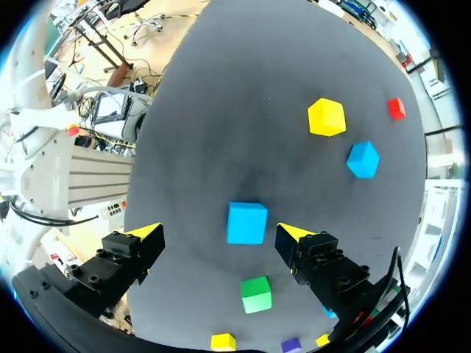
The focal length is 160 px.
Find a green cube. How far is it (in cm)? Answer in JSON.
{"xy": [255, 294], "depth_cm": 11.4}
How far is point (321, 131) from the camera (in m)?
0.132
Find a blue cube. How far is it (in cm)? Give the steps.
Location: (247, 221)
Edges: (227, 222), (266, 224)
Apparent size = √((266 - 227)² + (224 - 222)²) = 39 px
Real size ≈ 3.0 cm
Distance from the camera = focal length × real size / apparent size = 160 × 3.0 / 39 = 12.3 cm
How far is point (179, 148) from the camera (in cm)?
14.6
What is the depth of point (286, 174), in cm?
14.3
